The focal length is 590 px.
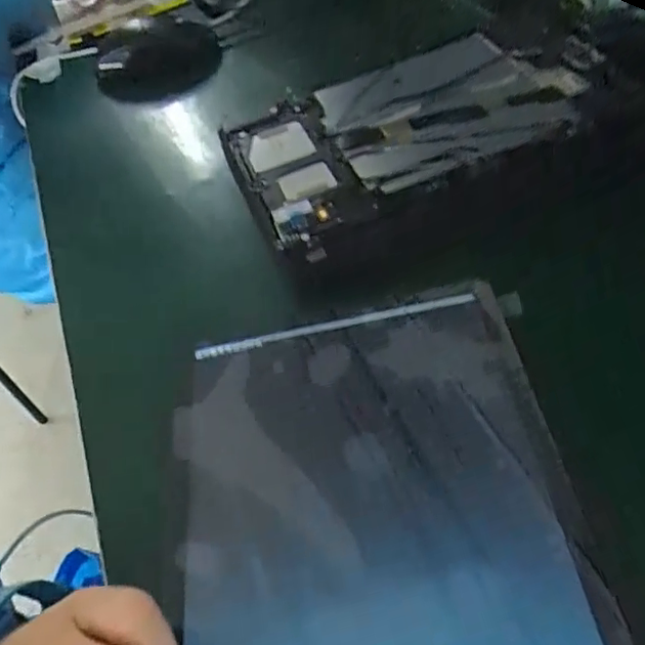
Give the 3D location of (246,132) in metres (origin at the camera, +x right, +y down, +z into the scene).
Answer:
(-0.051, -0.128, 0.395)

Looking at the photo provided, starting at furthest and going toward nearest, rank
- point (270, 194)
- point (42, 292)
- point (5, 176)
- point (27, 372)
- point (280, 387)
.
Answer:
point (27, 372), point (42, 292), point (5, 176), point (270, 194), point (280, 387)

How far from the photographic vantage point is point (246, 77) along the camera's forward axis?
1.950ft

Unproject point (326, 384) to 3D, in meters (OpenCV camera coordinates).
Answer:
(0.002, 0.027, 0.257)

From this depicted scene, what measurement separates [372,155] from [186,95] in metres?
0.281

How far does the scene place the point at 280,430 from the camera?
0.815 ft

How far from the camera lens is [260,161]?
37.8 centimetres

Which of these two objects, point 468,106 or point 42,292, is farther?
point 42,292

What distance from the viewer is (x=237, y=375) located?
270 mm

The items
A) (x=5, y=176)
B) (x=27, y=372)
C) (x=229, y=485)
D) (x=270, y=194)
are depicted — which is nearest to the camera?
(x=229, y=485)

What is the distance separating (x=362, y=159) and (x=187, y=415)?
0.624 feet

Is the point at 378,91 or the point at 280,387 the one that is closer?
the point at 280,387

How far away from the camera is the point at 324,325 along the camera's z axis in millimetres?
278

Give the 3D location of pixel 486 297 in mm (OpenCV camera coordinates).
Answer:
(76, -12, 270)

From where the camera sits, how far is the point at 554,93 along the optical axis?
0.366 meters

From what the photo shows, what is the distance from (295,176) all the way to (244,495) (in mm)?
203

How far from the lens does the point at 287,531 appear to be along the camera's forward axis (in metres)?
0.222

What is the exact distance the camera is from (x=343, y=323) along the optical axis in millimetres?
276

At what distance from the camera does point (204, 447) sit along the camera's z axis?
0.249 m

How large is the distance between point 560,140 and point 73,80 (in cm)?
44.9

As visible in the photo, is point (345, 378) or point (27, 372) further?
point (27, 372)

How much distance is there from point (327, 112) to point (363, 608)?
30.9cm

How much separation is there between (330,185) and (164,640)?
25.1 centimetres
